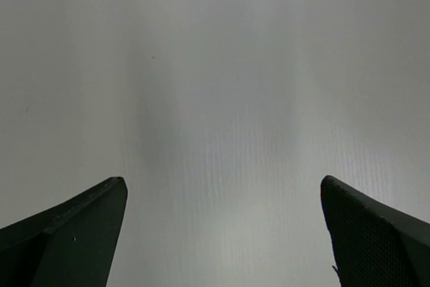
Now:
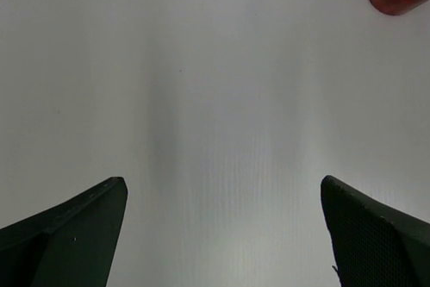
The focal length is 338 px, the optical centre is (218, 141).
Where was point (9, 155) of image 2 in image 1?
out of view
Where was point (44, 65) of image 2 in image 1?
[6, 60]
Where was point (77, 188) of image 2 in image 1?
[53, 187]
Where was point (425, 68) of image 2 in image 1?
[408, 39]
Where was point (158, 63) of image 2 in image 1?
[127, 50]
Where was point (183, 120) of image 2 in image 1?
[158, 109]
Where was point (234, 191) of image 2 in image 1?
[217, 180]
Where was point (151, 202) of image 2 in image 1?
[131, 196]
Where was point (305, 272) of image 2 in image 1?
[294, 257]
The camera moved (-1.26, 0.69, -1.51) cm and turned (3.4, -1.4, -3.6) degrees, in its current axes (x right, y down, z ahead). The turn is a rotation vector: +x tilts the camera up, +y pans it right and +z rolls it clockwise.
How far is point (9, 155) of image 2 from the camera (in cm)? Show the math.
Same point in image 1: out of view, so can't triangulate
Depth ≈ 35.4 cm
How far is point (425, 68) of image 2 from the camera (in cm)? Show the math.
Same point in image 1: (408, 39)
Lens distortion: small
With the camera's turn undone = (408, 39) rotated by (-3.4, 1.4, 3.6) degrees = (421, 72)
Shift in x = 421 - 425 = -4 px, too small to triangulate
Depth ≈ 33.8 cm
